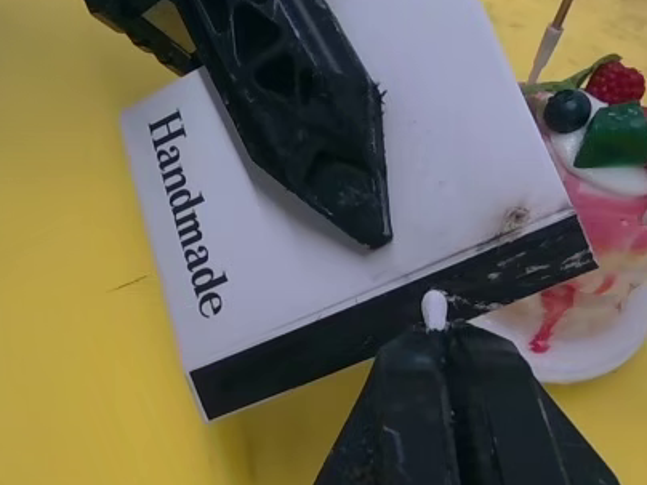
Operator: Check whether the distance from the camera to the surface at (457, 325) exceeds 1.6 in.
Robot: yes
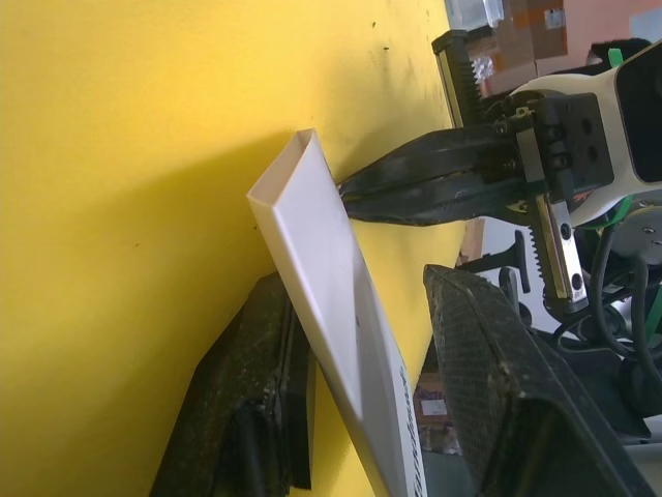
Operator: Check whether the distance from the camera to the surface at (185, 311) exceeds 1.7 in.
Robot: yes
